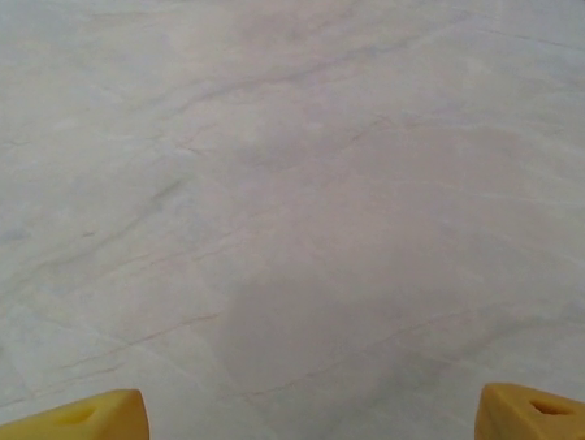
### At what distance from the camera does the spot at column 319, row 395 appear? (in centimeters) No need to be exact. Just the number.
17

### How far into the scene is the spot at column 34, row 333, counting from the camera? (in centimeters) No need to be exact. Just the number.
19

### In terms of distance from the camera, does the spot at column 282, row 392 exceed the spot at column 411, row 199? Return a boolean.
false

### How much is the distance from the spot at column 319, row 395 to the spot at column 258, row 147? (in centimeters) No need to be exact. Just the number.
12

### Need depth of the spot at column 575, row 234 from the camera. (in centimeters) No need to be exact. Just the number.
20

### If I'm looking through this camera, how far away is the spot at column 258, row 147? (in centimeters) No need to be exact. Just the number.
24

